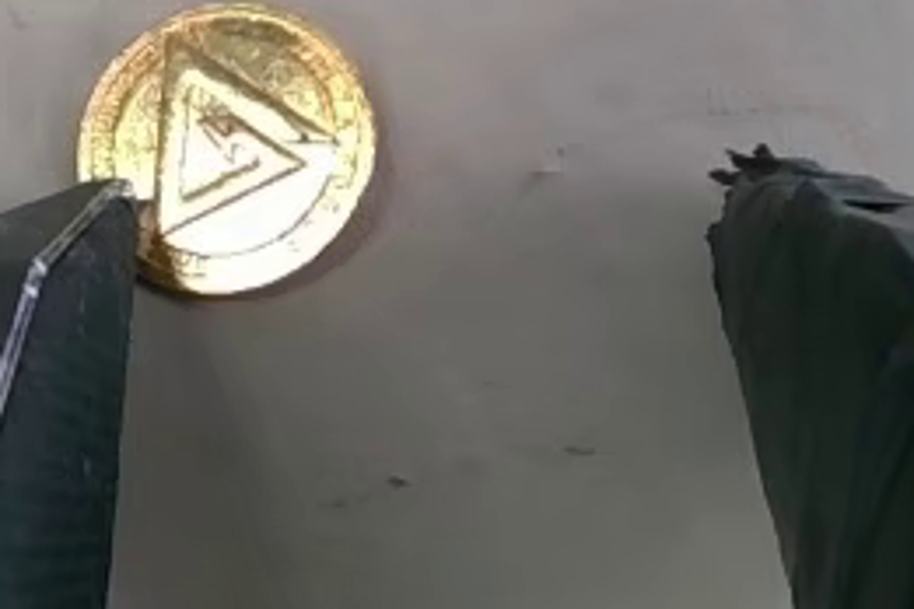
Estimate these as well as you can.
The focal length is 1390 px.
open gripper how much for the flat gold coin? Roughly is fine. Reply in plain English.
Somewhere near 19 millimeters.
